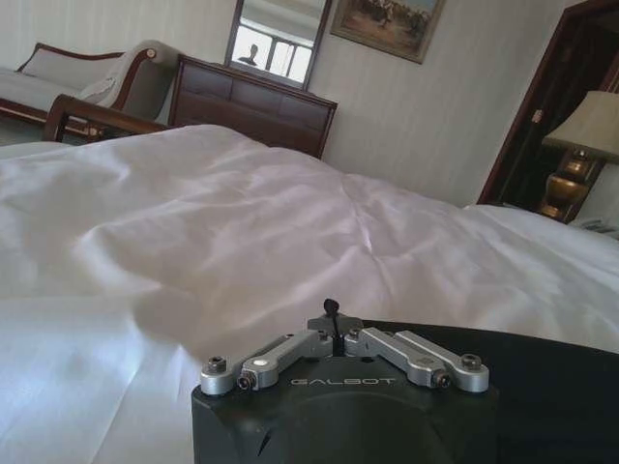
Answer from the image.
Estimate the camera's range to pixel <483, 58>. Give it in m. 3.17 m
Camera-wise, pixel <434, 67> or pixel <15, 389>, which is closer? Pixel <15, 389>
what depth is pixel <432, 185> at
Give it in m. 3.50 m
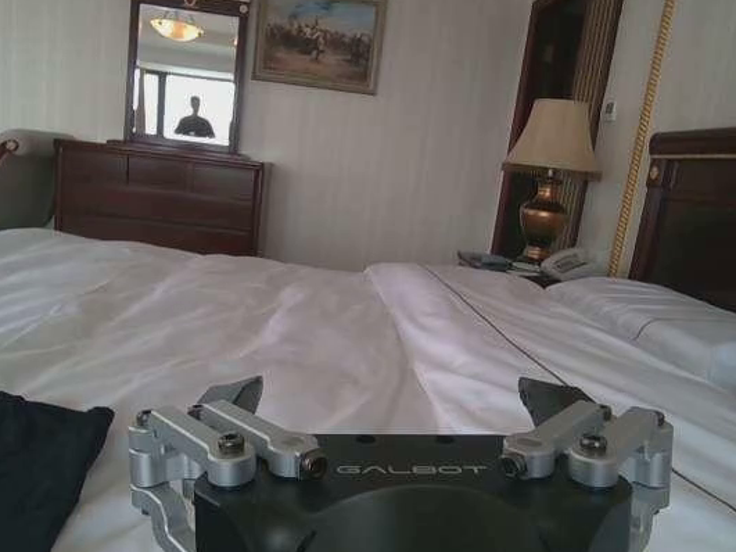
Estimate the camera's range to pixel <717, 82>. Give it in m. 1.74 m
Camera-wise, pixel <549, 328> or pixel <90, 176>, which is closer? Pixel <549, 328>
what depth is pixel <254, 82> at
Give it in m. 3.45 m
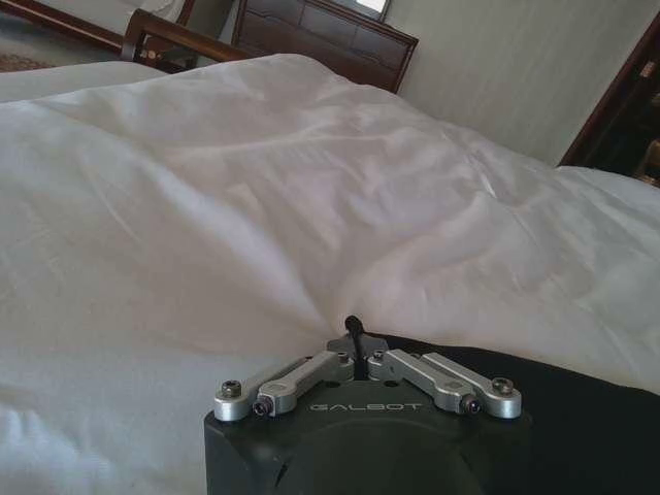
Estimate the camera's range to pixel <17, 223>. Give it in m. 0.15 m
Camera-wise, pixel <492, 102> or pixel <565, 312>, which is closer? Pixel <565, 312>
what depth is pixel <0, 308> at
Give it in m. 0.13 m
